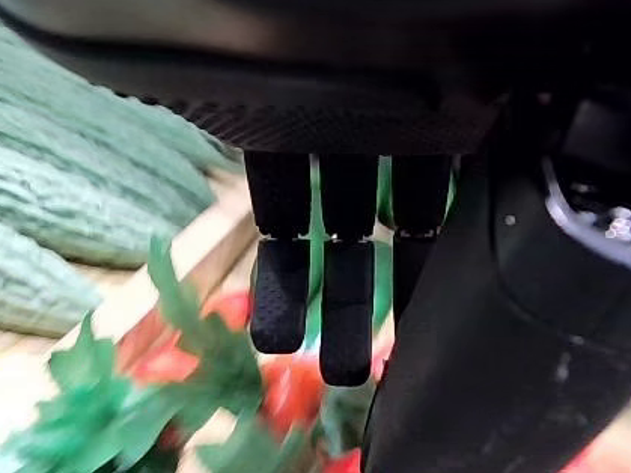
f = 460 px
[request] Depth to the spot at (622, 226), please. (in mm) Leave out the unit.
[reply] 45
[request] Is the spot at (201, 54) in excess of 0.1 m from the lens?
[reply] nope
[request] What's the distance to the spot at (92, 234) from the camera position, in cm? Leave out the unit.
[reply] 26.1
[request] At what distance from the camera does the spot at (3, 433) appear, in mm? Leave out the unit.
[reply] 163
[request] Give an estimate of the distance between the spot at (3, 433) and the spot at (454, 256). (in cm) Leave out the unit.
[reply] 17.0
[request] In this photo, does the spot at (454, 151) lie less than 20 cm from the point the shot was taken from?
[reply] yep
